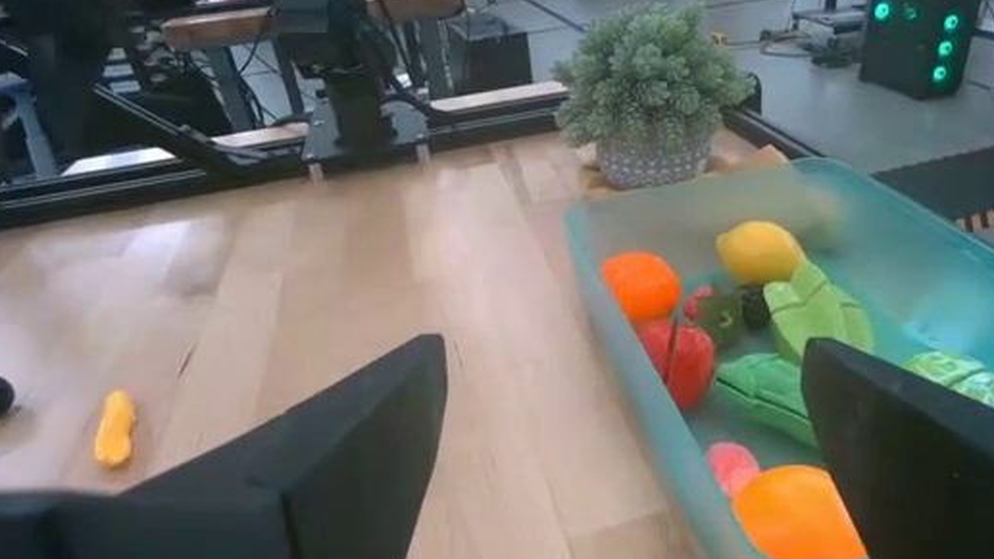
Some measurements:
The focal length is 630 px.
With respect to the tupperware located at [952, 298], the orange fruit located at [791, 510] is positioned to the left in the frame.
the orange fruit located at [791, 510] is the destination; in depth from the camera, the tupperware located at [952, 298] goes closer
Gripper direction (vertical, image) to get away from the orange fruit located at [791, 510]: up.
